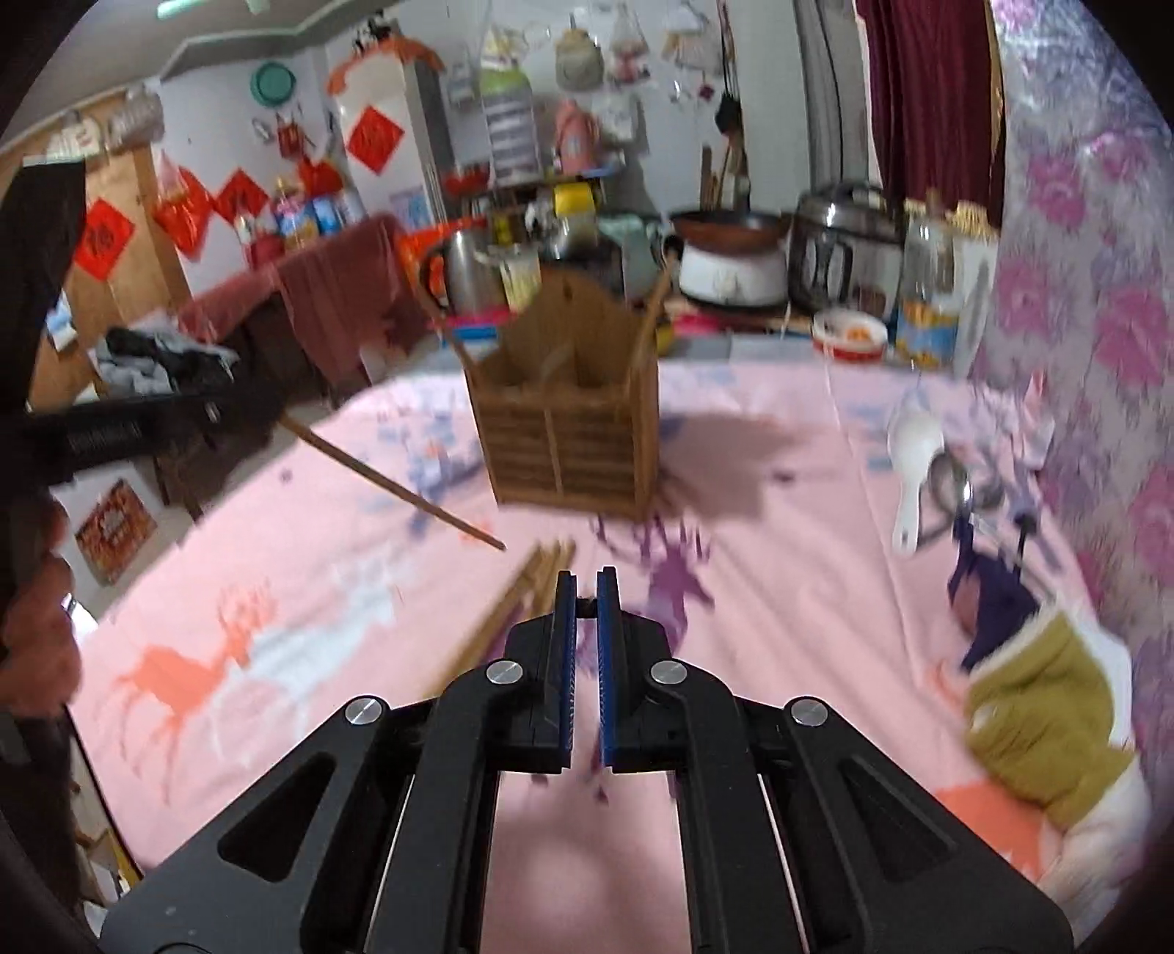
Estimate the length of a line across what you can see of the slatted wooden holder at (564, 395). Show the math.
Actual size ≈ 20.4 cm
Opposite edges: (543, 504), (545, 269)
Size in pixels = √((545 - 543)² + (504 - 269)²) = 235 px
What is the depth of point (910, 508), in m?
0.32
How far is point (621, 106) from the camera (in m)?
1.69
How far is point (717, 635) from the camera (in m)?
0.27
